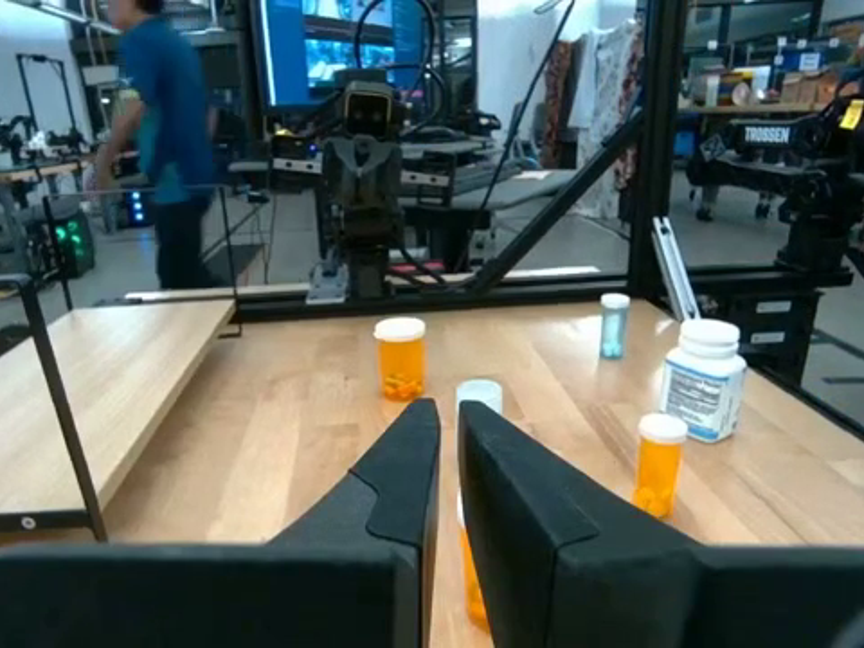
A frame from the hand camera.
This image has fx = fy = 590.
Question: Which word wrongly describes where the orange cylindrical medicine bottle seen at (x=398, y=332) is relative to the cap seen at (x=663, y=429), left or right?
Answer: right

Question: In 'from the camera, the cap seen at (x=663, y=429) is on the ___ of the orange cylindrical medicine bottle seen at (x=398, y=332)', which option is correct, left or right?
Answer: right

